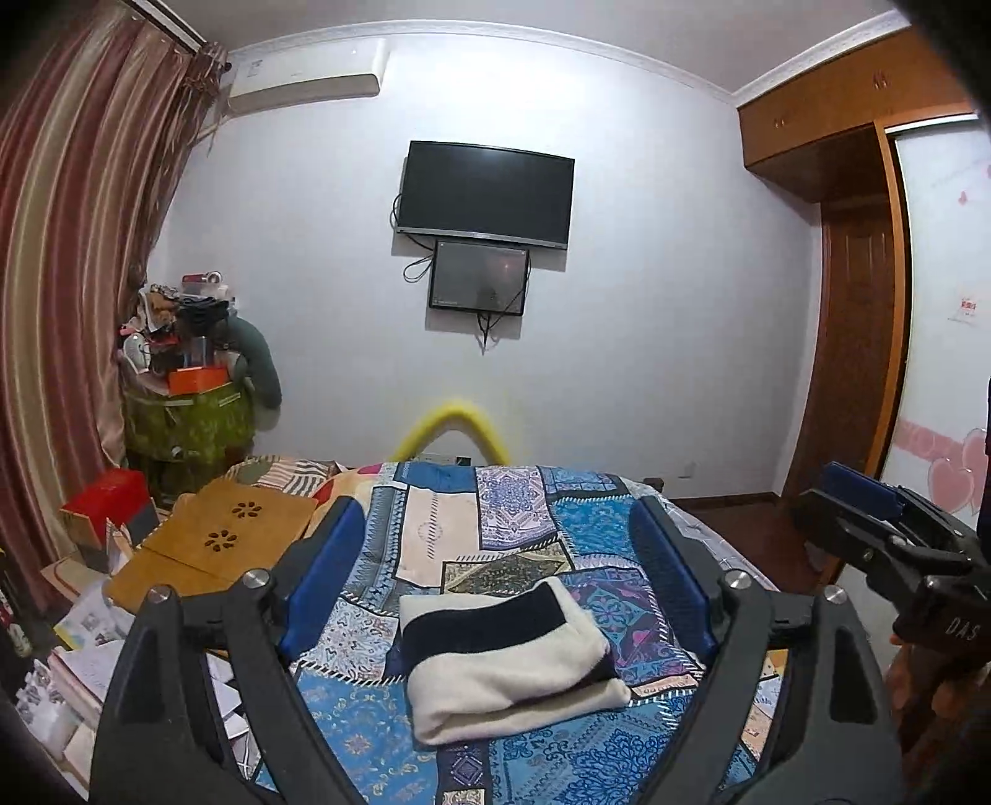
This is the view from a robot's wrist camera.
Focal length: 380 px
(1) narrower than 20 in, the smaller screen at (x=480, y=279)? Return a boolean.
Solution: True
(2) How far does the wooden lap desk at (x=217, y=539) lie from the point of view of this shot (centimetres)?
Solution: Depth: 60.4 cm.
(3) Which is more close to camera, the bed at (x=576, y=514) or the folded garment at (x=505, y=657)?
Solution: The folded garment, it seems.
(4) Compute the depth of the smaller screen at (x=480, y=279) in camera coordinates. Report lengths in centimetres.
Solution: Its depth is about 151.8 cm.
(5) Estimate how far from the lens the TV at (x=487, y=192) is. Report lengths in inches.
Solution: Roughly 56.7 in.
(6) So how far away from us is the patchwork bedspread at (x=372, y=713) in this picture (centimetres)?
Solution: It's about 31.0 cm away.
